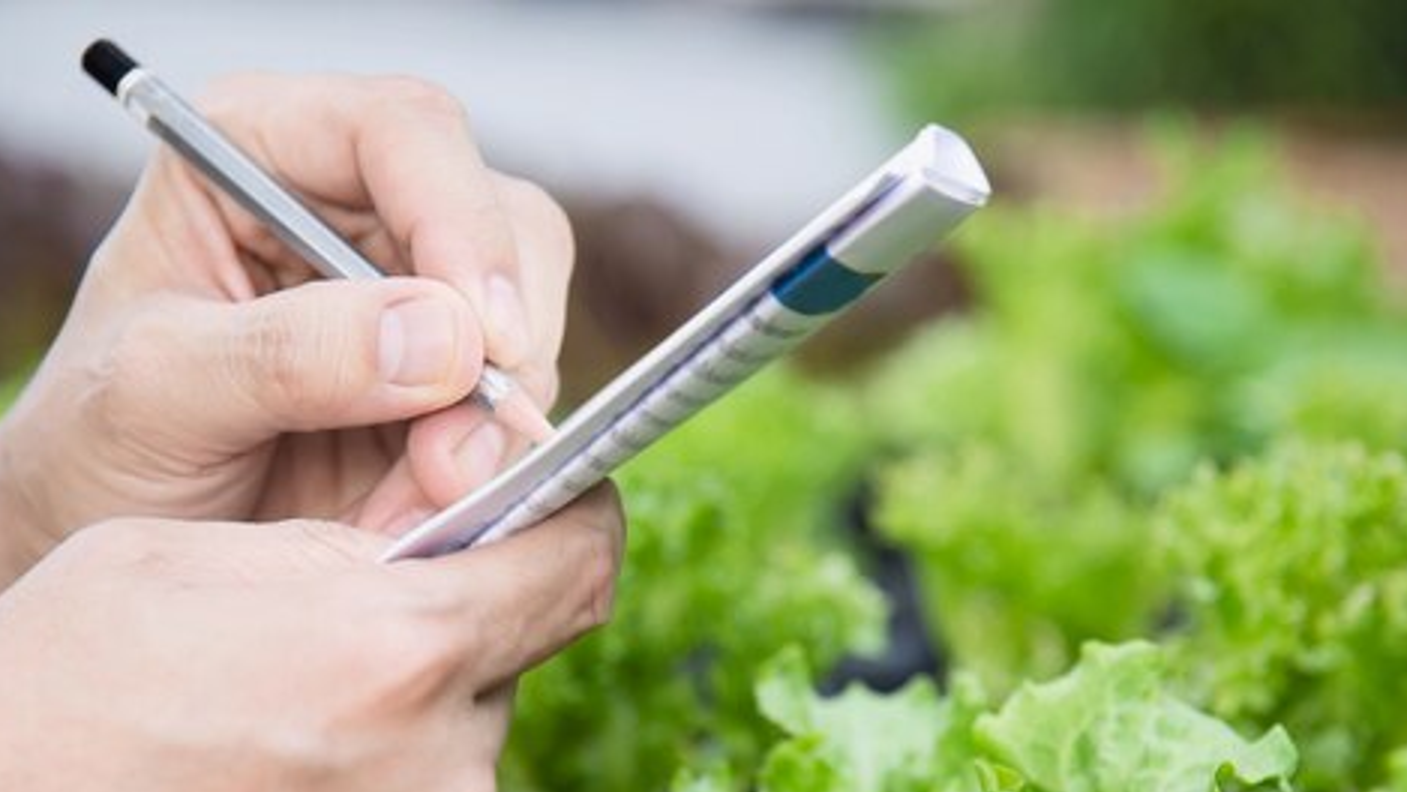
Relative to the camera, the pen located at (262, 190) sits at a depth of 705 millimeters.
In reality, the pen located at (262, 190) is 9 millimeters wide.
